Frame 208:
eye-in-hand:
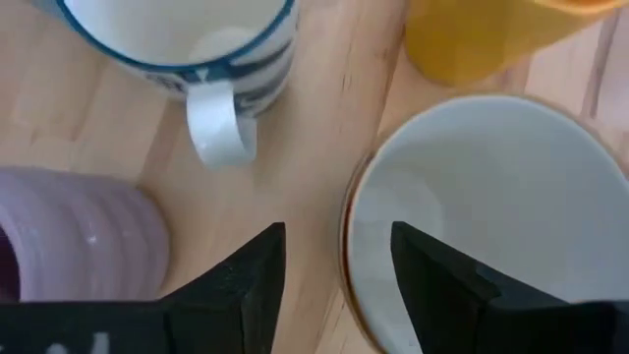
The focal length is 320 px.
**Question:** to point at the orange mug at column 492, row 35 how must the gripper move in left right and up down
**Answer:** Right by 77 millimeters and up by 67 millimeters.

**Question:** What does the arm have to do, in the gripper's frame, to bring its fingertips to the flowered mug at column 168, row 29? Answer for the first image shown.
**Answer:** Left by 103 millimeters, up by 75 millimeters and forward by 130 millimeters.

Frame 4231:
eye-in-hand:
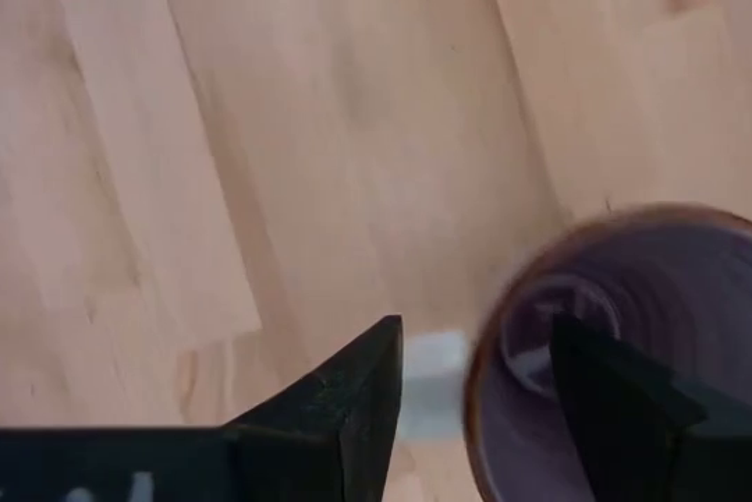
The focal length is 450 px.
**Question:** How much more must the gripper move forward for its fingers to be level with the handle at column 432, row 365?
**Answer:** 72 millimeters.

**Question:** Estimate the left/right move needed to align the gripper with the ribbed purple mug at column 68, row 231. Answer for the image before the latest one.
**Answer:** Left by 98 millimeters.

